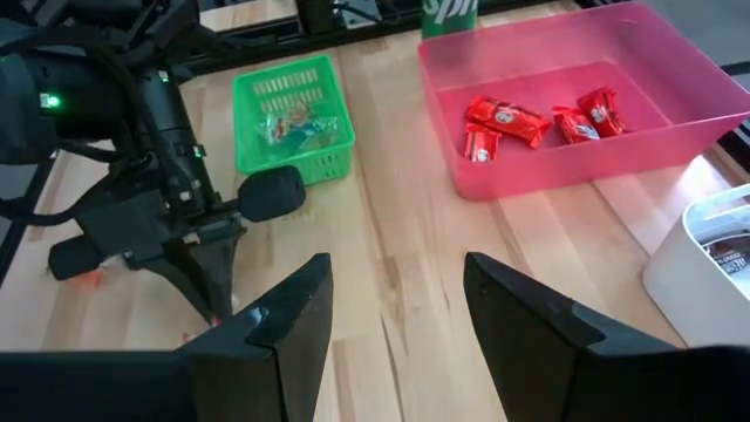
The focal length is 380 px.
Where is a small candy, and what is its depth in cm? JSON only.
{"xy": [568, 123], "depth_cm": 38.3}
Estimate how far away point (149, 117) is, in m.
0.251
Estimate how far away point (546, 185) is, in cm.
35.6
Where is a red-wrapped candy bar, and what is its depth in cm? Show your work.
Position in the image: (500, 116)
Edges: (471, 103), (542, 133)
Size in the image = √((542 − 471)² + (133 − 103)²) = 77 px
Physical size ≈ 8.3 cm
Depth = focal length × physical size / size in the image = 380 × 8.3 / 77 = 41.0 cm
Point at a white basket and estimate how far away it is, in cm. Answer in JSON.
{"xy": [701, 298], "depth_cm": 24.3}
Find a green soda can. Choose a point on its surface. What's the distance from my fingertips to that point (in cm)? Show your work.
Where the fingertips would meet: at (410, 273), depth ≈ 10.9 cm
Green soda can: at (451, 21), depth ≈ 42.4 cm
Forward = object depth − fingertip depth = 42.4 − 10.9 = 31.5 cm
Right of the fingertips ≈ 7.8 cm
Down from the fingertips ≈ -22.7 cm
Total distance = √(forward² + right² + down²) = √(31.5² + 7.8² + (-22.7)²) = 39.6 cm
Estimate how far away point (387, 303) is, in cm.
31.9
